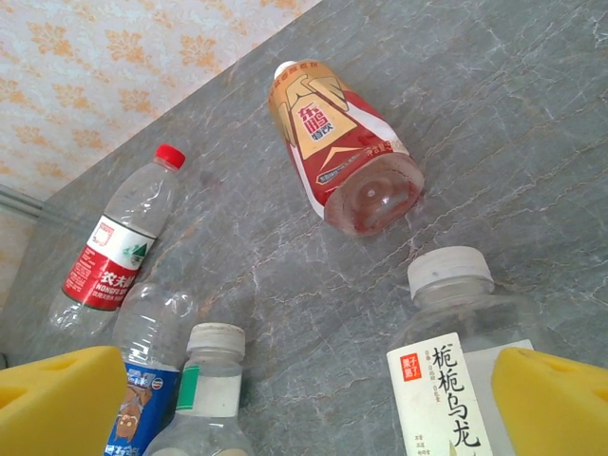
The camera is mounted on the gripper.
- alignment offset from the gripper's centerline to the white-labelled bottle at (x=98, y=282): 8.5 inches left, then 5.8 inches down
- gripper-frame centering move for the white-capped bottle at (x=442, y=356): 2.2 inches right, then 1.8 inches down
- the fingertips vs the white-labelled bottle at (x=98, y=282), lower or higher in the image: lower
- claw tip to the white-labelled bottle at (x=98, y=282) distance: 14.2 inches
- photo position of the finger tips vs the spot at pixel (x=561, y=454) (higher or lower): higher
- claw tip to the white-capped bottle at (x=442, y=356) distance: 3.5 inches
